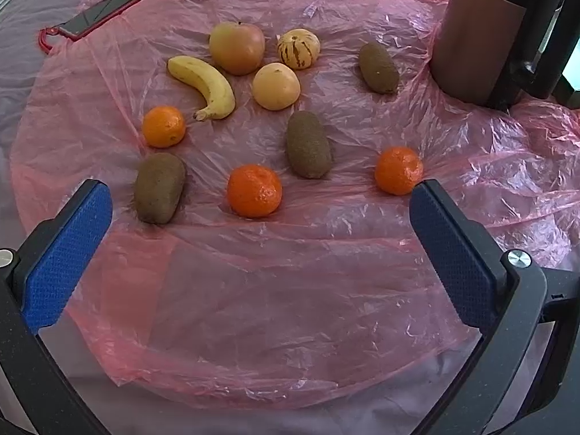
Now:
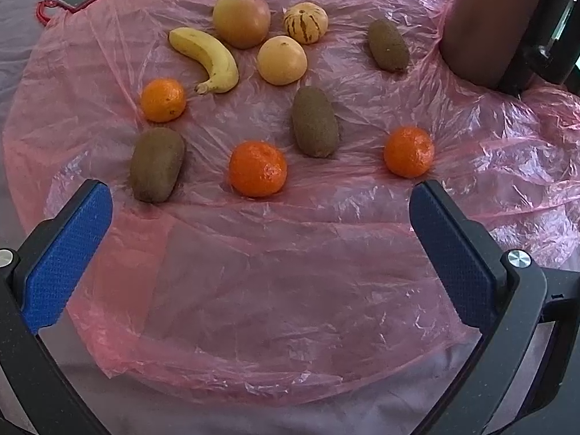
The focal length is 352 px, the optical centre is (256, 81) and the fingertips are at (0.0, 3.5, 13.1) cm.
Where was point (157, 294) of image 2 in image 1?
[161, 308]
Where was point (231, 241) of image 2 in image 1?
[230, 259]
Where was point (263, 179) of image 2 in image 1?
[259, 200]
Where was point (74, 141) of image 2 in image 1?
[79, 166]
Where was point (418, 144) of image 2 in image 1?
[407, 162]
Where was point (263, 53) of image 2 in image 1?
[258, 80]
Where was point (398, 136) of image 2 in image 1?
[387, 156]
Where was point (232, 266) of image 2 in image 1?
[231, 281]
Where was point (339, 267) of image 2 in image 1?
[333, 280]
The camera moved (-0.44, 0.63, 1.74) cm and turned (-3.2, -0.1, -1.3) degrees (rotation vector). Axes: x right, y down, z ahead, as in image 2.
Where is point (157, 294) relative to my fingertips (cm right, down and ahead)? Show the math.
Match in image 1: (161, 308)
Lens distortion: too large to triangulate
Estimated depth ≈ 20.0 cm
Right of the camera ≈ -6.7 cm
Down from the camera ≈ 14.4 cm
Offset = (right, down, depth) - fingertips = (-6.7, 14.4, 20.0) - (0.0, 3.5, 13.1) = (-6.7, 10.9, 6.9) cm
If I closed now, would that point be between the fingertips? no
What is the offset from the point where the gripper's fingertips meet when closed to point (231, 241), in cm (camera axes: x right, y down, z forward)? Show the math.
Match in image 1: (230, 259)
Lens distortion: too large to triangulate
Estimated depth ≈ 22.9 cm
Right of the camera ≈ -1.8 cm
Down from the camera ≈ 11.3 cm
Offset = (right, down, depth) - fingertips = (-1.8, 11.3, 22.9) - (0.0, 3.5, 13.1) = (-1.8, 7.8, 9.8) cm
If I closed now, would that point be between the fingertips? no
